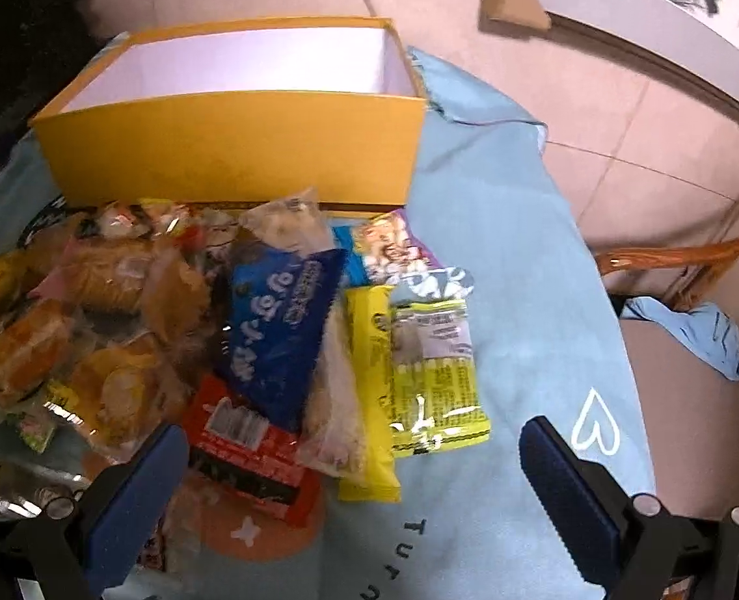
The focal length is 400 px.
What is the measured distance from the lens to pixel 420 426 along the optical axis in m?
0.225

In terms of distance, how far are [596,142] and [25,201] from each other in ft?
2.917

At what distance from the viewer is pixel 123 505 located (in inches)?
2.55

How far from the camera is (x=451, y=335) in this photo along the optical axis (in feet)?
0.858

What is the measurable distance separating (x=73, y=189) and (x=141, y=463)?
1.091ft

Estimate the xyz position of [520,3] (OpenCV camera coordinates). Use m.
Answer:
(0.199, -0.387, 0.389)

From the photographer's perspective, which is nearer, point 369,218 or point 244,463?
point 244,463

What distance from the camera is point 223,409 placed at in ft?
0.645

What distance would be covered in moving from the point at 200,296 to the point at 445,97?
1.419 ft

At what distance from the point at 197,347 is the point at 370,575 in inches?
6.26

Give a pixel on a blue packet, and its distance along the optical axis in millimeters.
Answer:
(282, 326), 192 millimeters

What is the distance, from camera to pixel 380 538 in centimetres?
19.4

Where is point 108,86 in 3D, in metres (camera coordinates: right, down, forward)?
(-0.288, -0.242, 0.330)

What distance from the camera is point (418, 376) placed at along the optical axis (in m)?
0.240

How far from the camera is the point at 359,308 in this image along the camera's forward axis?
24.6 centimetres

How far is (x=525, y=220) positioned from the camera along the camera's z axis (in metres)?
0.357

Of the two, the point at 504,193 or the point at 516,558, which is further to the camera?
the point at 504,193

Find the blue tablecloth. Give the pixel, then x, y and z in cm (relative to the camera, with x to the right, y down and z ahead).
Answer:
(523, 286), at (12.4, -1.1, 30.7)

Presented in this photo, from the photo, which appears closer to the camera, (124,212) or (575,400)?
(575,400)
